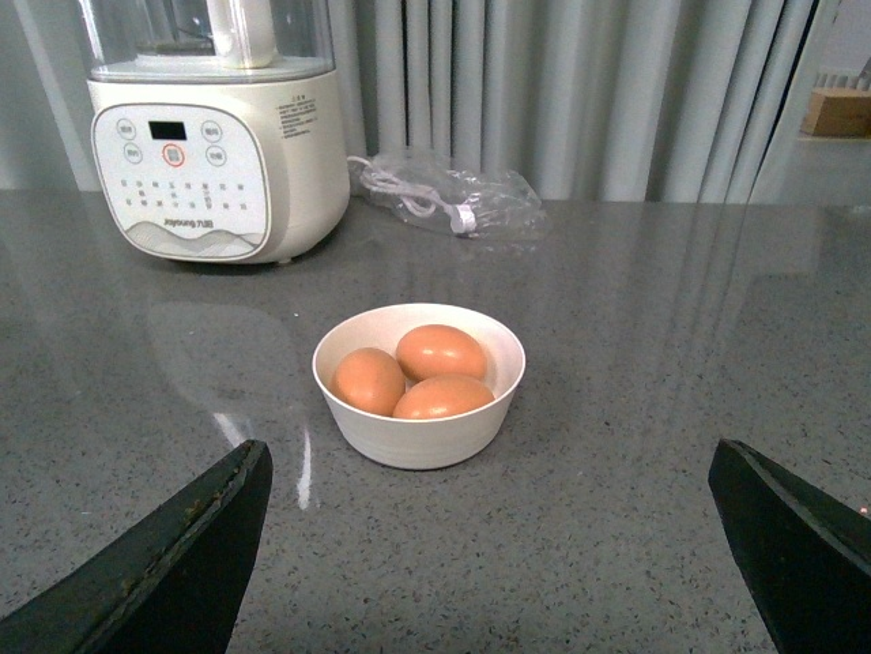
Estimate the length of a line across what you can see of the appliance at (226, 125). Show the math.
Actual span ~ 21.4 cm
Opposite edges: (91, 138), (340, 116)
Span in pixels = sqrt((340 - 91)**2 + (138 - 116)**2) = 250 px
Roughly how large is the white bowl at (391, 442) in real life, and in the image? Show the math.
Actual span ~ 10.8 cm
Opposite edges: (320, 386), (515, 386)
Span in pixels = 515 - 320 = 195 px
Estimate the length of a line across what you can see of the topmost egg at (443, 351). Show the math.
Actual span ~ 5.4 cm
Opposite edges: (396, 353), (483, 351)
Span in pixels = sqrt((483 - 396)**2 + (353 - 351)**2) = 87 px
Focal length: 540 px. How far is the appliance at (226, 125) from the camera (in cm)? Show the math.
Distance = focal length * actual span / span in pixels = 540 * 21.4 / 250 = 46.2 cm
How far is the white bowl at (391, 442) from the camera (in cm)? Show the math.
Distance = focal length * actual span / span in pixels = 540 * 10.8 / 195 = 29.9 cm
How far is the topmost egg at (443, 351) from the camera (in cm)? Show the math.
Distance = focal length * actual span / span in pixels = 540 * 5.4 / 87 = 33.5 cm
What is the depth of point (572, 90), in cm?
65.2
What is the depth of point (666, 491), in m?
0.281
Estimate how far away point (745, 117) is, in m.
0.659
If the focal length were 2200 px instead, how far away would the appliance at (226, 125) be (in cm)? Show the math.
Distance = focal length * actual span / span in pixels = 2200 * 21.4 / 250 = 188.3 cm
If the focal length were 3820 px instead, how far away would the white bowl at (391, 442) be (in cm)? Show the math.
Distance = focal length * actual span / span in pixels = 3820 * 10.8 / 195 = 211.6 cm
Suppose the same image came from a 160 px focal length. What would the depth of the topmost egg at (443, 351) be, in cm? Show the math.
Distance = focal length * actual span / span in pixels = 160 * 5.4 / 87 = 9.9 cm
